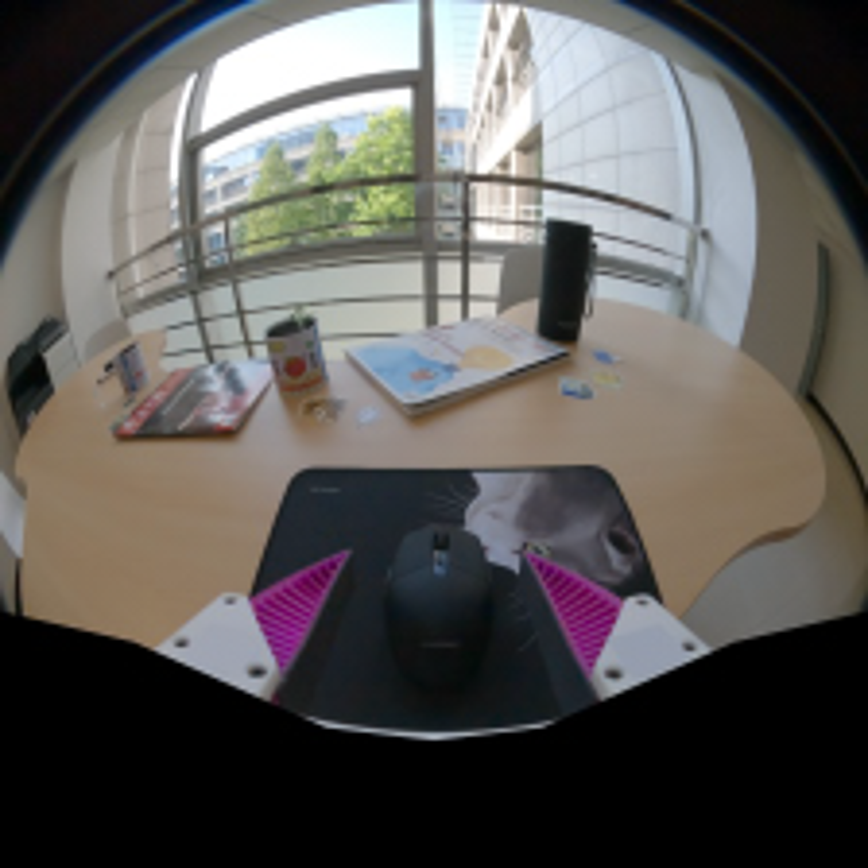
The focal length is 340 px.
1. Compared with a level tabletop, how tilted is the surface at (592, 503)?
~1°.
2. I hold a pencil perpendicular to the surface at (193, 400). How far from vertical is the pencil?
~1°.
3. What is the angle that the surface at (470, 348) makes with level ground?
~1°.
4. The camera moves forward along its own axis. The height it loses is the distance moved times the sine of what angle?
~38°.
